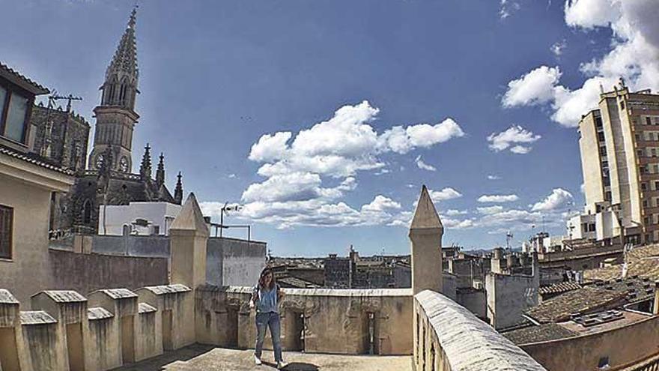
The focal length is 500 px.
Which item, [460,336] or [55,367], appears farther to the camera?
[55,367]

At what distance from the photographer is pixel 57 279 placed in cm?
1330

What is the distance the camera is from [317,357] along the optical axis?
7863 mm

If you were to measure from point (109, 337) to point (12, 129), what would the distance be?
9831 mm

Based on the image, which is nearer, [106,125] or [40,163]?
[40,163]

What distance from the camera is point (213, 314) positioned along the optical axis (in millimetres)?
9031

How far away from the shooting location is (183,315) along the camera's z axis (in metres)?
8.78

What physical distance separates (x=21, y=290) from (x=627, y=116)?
80291mm

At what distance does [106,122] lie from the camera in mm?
64188

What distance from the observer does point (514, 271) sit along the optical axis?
40.1 metres

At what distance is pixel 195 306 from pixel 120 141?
197 feet

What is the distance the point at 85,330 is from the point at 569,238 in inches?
3303

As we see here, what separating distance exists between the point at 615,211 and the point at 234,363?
249 feet

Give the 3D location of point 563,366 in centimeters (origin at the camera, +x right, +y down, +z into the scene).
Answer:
(711, 548, 1513)

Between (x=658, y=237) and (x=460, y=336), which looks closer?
(x=460, y=336)

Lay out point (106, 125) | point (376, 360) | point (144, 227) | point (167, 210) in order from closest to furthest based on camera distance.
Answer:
point (376, 360)
point (144, 227)
point (167, 210)
point (106, 125)

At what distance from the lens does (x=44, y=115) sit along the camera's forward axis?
5212 cm

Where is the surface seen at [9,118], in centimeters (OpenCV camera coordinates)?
(-883, -184, 1374)

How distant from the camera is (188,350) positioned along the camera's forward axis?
8398 millimetres

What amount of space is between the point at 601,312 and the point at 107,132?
59809 millimetres

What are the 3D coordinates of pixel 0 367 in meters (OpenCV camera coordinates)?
(-3.29, 1.82, 4.98)

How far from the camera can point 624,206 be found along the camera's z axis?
73812 millimetres

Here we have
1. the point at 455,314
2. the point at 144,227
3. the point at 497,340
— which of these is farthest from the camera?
the point at 144,227
